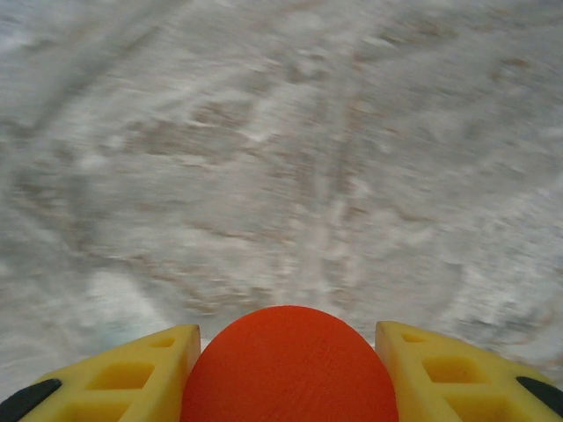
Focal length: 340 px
| sensor-to-spot at pixel (79,119) distance | 12 in |
| nearest pick (the spot at pixel (351,337), the spot at pixel (144,145)) | The spot at pixel (351,337) |
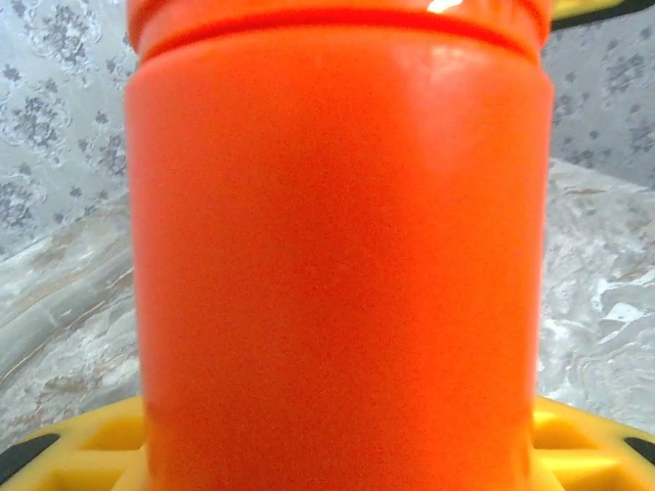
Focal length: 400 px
| sensor-to-spot at pixel (26,361) distance | 12 in |
| nearest pick (the spot at pixel (108,284), the spot at pixel (94,211)) | The spot at pixel (108,284) |
